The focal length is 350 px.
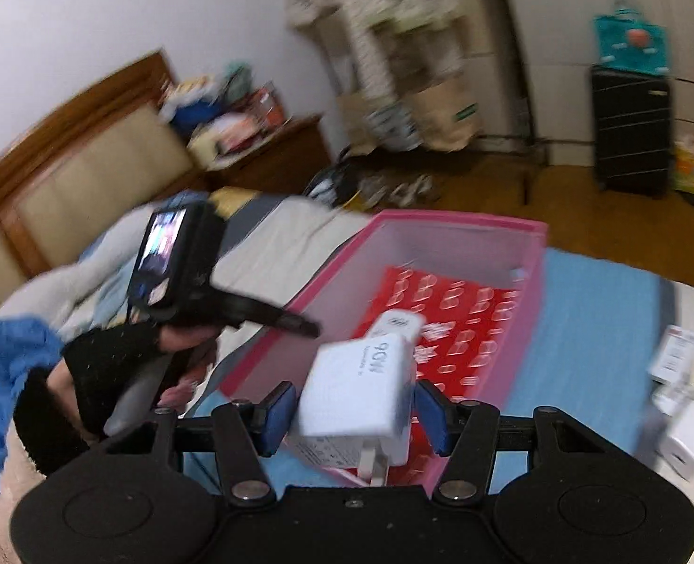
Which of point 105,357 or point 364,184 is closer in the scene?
point 105,357

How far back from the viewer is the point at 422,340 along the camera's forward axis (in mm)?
370

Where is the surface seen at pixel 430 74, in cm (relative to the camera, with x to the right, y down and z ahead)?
(37.9, -98.2, 141.5)

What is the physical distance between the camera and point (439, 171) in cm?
164.2

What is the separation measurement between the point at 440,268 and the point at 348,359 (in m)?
0.31

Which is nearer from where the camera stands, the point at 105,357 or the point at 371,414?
the point at 371,414

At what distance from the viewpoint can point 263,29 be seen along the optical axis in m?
1.29

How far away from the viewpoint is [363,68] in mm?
1126

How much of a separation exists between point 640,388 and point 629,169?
1258mm

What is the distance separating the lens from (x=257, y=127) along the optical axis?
108.9 cm

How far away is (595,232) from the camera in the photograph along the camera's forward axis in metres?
1.00

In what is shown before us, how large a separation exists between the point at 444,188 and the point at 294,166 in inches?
27.15

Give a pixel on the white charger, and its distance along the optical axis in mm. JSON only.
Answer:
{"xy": [358, 388], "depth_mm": 122}

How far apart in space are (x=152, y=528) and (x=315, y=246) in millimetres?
604

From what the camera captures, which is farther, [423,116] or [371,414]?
[423,116]

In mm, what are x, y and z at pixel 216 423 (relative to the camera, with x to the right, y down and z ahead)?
(-33, 35, 80)

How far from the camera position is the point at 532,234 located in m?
0.31

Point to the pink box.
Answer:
(530, 322)

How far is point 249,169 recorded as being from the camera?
1098mm
